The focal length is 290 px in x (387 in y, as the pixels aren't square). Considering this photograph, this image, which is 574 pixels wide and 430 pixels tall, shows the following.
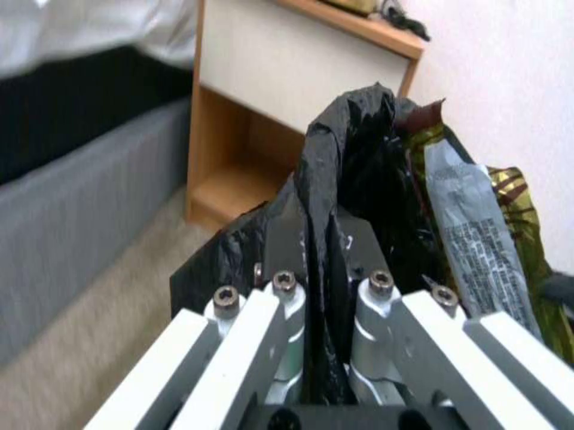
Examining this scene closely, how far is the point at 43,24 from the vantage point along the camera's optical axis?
0.33m

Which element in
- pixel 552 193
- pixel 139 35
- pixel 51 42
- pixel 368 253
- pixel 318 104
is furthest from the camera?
pixel 552 193

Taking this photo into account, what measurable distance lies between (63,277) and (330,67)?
0.52m

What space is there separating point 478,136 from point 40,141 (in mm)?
840

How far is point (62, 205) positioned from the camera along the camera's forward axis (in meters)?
0.43

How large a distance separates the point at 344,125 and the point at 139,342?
50.5cm

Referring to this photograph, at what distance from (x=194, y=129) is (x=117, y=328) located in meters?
0.33

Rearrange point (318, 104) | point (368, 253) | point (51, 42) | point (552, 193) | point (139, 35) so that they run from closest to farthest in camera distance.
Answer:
point (368, 253) < point (51, 42) < point (139, 35) < point (318, 104) < point (552, 193)

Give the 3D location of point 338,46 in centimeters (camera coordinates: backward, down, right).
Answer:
(-48.4, -20.8, 8.7)

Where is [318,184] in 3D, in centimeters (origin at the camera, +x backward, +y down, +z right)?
(-12.8, -0.9, 1.4)

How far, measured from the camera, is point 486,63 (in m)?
0.63

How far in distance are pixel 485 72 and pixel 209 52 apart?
0.59 m

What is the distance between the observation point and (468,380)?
0.06 m

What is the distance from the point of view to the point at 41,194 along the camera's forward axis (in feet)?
1.33

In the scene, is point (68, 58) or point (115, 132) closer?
point (68, 58)

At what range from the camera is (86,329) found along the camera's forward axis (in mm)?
501

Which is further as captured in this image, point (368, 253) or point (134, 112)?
point (134, 112)

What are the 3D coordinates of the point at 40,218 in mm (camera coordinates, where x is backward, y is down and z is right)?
(-404, 5, -341)

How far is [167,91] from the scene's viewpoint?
66.4cm

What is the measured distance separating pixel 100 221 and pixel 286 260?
541 millimetres

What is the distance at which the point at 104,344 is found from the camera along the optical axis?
49.5 centimetres

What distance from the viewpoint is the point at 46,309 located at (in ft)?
1.51

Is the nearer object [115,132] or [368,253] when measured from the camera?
[368,253]
